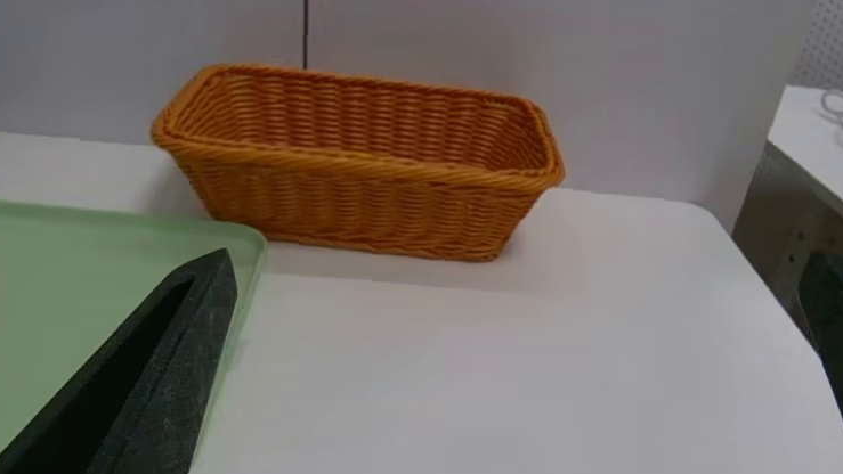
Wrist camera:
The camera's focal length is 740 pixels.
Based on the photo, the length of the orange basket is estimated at 27.5 centimeters.
